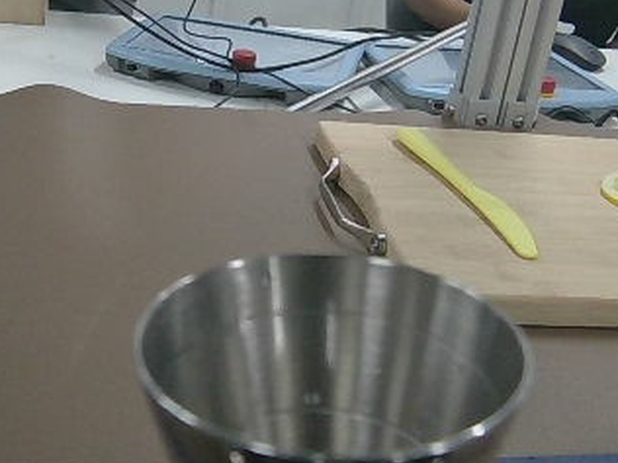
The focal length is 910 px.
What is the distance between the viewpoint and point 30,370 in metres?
0.376

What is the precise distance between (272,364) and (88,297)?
0.262 m

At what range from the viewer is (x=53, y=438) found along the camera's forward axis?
342mm

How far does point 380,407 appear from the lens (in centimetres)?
18.7

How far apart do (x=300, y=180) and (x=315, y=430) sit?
1.366 ft

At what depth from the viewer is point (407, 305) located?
0.188 meters

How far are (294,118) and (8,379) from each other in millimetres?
378

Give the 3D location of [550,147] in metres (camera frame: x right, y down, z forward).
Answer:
(0.173, -0.061, 0.667)

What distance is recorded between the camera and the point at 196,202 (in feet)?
1.780

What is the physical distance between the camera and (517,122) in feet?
2.390

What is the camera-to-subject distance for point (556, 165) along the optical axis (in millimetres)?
639

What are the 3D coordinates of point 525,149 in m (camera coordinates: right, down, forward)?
(0.153, -0.059, 0.655)

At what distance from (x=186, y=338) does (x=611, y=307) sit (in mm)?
343

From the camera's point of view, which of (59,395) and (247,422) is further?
(59,395)

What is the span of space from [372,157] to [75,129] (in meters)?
0.205

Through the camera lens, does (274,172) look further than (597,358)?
Yes

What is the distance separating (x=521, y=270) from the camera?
0.483 meters

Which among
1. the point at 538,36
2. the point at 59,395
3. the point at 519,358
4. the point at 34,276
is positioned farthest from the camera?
the point at 538,36

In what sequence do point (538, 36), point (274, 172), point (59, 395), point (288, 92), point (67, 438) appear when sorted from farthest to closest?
point (288, 92)
point (538, 36)
point (274, 172)
point (59, 395)
point (67, 438)

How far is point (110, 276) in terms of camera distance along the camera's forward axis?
1.484ft

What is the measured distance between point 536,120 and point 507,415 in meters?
0.631

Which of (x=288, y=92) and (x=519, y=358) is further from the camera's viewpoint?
(x=288, y=92)

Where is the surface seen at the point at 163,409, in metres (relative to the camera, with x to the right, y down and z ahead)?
(-0.025, 0.031, 0.160)
